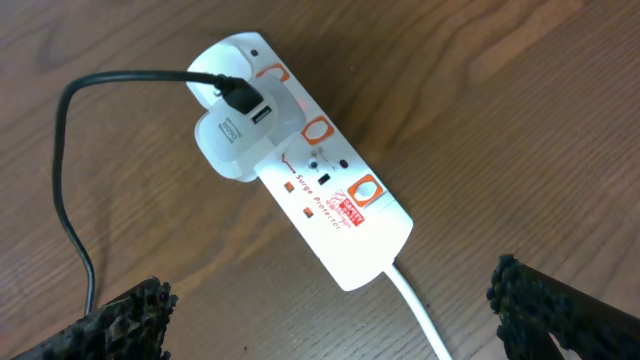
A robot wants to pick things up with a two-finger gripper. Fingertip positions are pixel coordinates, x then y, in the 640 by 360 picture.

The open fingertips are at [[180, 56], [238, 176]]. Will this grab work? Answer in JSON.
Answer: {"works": true}

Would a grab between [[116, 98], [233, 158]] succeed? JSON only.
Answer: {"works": false, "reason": "finger_hits_object"}

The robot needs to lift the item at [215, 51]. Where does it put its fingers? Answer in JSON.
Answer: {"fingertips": [[163, 142], [191, 52]]}

